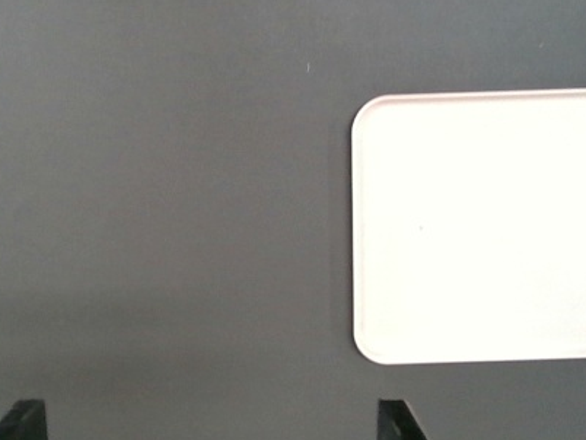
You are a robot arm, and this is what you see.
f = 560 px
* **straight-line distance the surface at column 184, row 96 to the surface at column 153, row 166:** 2.9 in
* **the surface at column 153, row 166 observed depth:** 20.9 in
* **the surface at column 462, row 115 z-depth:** 21.5 in
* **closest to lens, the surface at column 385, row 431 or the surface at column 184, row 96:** the surface at column 385, row 431
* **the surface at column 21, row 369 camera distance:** 21.7 in
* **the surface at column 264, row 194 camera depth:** 21.4 in
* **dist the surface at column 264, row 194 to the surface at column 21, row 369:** 12.1 in
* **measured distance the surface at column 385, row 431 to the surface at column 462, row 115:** 18.3 in
